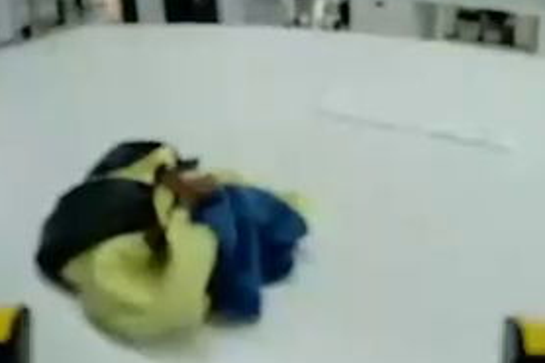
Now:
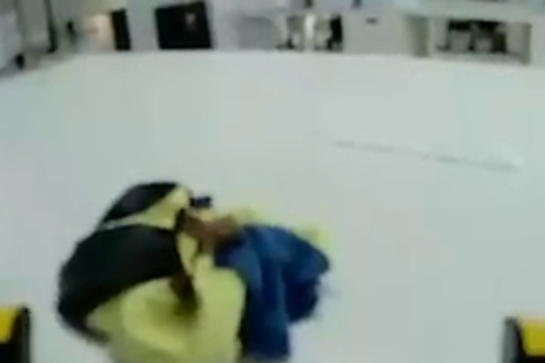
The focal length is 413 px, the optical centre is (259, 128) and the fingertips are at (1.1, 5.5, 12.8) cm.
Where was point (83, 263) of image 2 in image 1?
[64, 217]
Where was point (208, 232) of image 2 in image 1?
[186, 187]
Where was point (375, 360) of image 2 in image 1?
[348, 328]
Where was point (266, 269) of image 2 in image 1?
[242, 228]
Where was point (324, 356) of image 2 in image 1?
[298, 320]
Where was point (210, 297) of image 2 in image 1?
[181, 250]
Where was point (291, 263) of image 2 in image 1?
[267, 224]
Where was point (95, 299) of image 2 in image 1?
[71, 250]
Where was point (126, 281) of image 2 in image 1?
[103, 234]
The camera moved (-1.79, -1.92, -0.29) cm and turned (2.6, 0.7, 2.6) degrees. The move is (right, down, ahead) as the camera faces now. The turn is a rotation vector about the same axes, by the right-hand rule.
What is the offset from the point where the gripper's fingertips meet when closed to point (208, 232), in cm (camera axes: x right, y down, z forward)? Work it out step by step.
In image 1: (186, 187)
Lens distortion: small
Corrected for the turn = (186, 187) rotated by (-2.6, -0.7, -2.6) degrees = (183, 210)
Shift in x = 183 - 208 = -25 px
Pixels from centre = 183 - 259 = -76 px
Depth = (focal length * move right - pixels from centre * move ahead) / shift = (413 * (-1.79) - (-76) * (-0.29)) / (-25) = (-739.27 - 22.04) / (-25) = -761.31 / (-25) = 30.5 cm
Right of the camera: about -3.9 cm
Down from the camera: about 7.8 cm
From the fingertips = (right, down, depth) - fingertips = (-3.9, 7.8, 30.5) - (1.1, 5.5, 12.8) = (-5.0, 2.3, 17.7) cm
Between the fingers? no
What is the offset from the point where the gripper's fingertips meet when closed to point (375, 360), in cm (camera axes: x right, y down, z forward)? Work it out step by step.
In image 1: (348, 328)
Lens distortion: too large to triangulate
Estimated depth: about 25.5 cm
Right of the camera: about 8.3 cm
Down from the camera: about 16.6 cm
From the fingertips = (right, down, depth) - fingertips = (8.3, 16.6, 25.5) - (1.1, 5.5, 12.8) = (7.2, 11.1, 12.7) cm
Between the fingers? no
